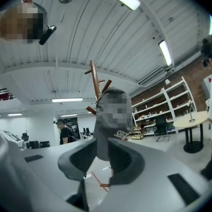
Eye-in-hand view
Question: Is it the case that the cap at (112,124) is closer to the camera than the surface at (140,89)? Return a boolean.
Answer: True

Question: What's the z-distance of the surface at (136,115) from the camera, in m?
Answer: 3.564 m

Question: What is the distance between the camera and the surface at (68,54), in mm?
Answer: 1037 mm

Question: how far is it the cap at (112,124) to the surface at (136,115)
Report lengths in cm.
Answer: 387.9 cm

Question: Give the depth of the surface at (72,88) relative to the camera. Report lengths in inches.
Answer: 87.4 in

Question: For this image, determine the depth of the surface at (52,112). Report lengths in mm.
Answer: 3196 mm

